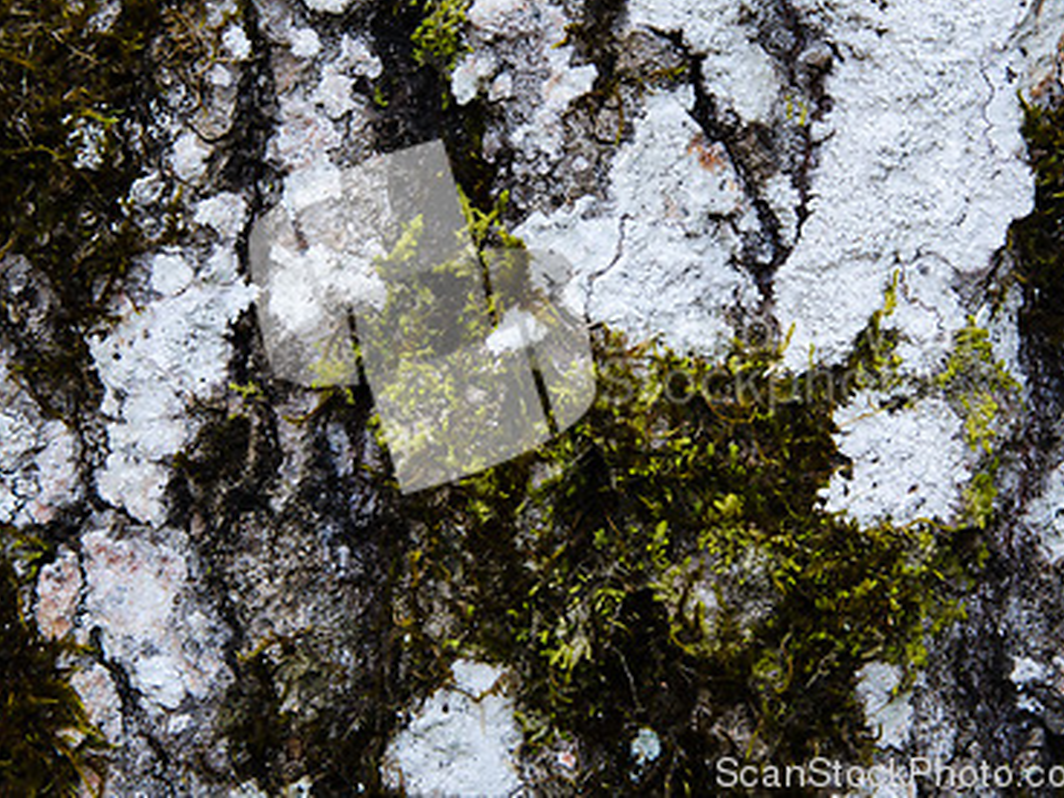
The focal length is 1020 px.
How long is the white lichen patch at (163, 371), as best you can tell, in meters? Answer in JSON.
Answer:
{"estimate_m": 0.064}
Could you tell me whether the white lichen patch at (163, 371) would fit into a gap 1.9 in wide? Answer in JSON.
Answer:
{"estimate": true}
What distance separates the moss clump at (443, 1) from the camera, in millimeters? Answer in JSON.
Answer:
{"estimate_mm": 207}
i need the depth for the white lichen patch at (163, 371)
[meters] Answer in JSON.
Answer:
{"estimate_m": 0.202}
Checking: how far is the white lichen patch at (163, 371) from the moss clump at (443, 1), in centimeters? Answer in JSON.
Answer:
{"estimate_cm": 9.3}
